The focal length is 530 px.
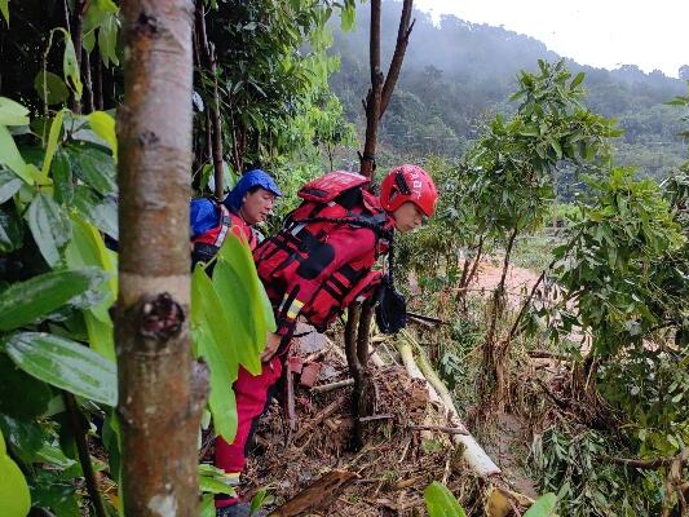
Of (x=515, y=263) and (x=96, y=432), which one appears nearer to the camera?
(x=96, y=432)

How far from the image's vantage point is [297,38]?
151 inches

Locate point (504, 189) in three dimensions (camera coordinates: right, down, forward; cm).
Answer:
(115, -49, 374)

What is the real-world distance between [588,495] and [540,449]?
419mm

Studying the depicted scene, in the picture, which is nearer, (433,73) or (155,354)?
(155,354)

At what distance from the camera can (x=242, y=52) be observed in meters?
3.82

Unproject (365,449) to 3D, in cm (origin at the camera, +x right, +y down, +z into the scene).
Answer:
(10, 90, 252)

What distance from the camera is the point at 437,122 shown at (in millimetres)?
30753

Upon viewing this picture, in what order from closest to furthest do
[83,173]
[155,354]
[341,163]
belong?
1. [155,354]
2. [83,173]
3. [341,163]

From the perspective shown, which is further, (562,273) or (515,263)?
(515,263)

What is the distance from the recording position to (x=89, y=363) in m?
0.50

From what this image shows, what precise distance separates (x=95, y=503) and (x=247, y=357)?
35cm

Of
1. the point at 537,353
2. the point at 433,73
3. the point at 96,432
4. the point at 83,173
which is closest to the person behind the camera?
the point at 83,173

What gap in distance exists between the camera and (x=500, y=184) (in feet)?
12.4

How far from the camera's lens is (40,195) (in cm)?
57

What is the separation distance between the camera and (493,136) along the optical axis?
382 cm

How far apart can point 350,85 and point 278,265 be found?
34326mm

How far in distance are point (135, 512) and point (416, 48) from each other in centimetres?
6207

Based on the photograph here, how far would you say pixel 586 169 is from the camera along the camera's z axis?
3.44m

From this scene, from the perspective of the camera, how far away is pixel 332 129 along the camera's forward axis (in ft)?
21.6

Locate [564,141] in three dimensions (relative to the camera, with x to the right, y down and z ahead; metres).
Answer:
(1.43, -0.76, 3.38)

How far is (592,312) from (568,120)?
124 cm

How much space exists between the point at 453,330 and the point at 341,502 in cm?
319
